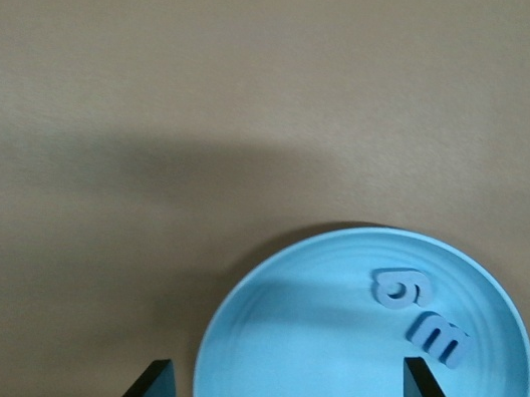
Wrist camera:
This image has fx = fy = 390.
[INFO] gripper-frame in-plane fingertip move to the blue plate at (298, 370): Right 0.001 metres, then down 0.041 metres.
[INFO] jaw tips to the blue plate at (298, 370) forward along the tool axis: 0.073 metres.
